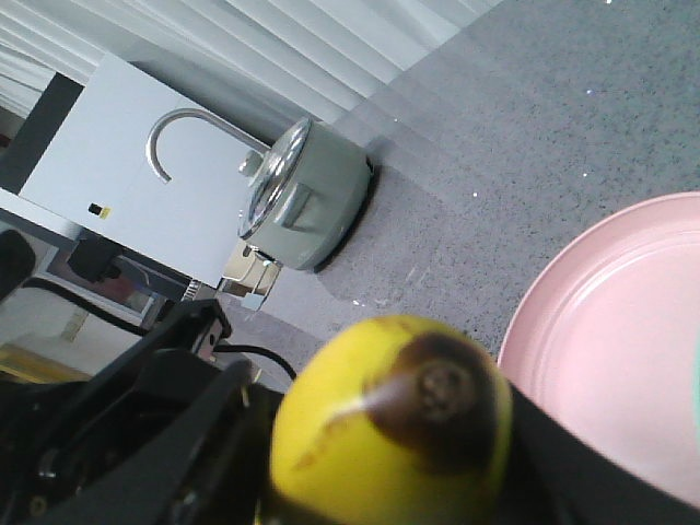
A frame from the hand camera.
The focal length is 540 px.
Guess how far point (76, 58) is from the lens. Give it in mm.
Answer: Around 1683 mm
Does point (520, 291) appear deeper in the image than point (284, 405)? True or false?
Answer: True
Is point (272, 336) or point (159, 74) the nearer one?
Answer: Point (272, 336)
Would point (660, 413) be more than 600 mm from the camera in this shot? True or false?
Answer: False
